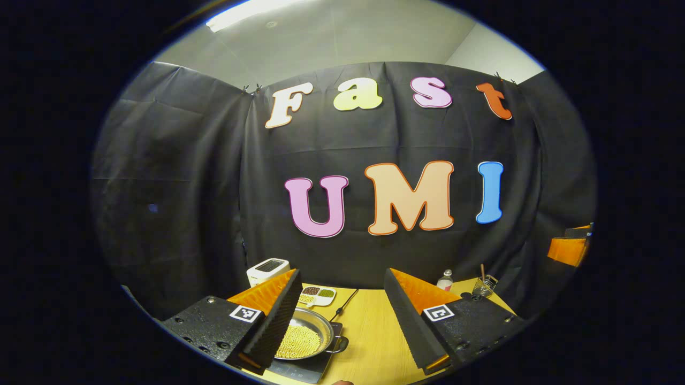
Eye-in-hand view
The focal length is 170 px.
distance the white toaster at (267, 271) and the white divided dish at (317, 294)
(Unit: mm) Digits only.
246

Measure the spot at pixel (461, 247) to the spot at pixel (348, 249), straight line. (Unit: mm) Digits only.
503

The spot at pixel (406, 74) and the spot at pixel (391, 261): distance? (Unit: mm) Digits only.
994

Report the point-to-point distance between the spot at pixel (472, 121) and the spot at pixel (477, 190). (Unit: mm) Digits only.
359

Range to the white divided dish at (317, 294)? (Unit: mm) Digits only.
638

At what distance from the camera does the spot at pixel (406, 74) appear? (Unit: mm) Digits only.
590

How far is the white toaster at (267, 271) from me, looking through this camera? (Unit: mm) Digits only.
603

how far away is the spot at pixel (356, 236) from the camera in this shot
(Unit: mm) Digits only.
680

